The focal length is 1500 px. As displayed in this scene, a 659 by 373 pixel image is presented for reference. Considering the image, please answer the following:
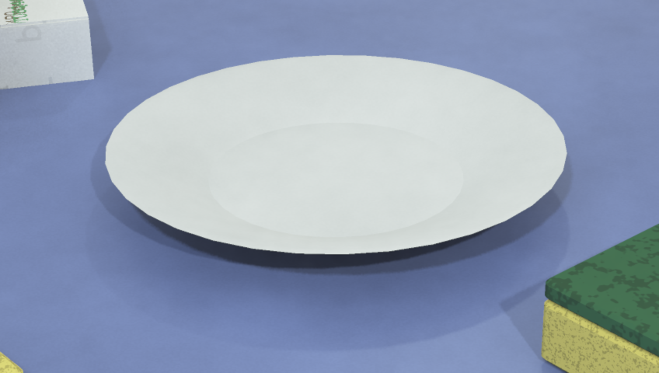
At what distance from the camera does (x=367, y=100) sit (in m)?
0.584

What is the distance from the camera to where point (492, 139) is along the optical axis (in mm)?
548

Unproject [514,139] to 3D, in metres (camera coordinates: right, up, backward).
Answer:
(0.067, 0.017, -0.542)

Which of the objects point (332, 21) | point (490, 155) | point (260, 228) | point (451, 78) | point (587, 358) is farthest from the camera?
point (332, 21)

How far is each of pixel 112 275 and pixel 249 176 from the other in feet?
0.248

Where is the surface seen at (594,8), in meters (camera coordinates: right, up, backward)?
(0.124, 0.083, -0.699)

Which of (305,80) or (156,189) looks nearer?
(156,189)

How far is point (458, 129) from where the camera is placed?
561mm

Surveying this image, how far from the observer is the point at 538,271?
483mm

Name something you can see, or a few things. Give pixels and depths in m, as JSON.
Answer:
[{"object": "plate", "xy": [336, 155], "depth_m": 0.553}]

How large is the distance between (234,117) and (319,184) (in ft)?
0.190

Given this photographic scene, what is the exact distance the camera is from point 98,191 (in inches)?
21.18

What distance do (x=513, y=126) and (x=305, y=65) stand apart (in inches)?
3.72

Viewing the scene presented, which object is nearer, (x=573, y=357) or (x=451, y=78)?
(x=573, y=357)

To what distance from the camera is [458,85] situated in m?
0.580

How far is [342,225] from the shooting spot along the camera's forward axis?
0.504m

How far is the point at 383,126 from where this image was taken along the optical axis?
1.887 ft

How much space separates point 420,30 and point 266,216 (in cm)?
19.4
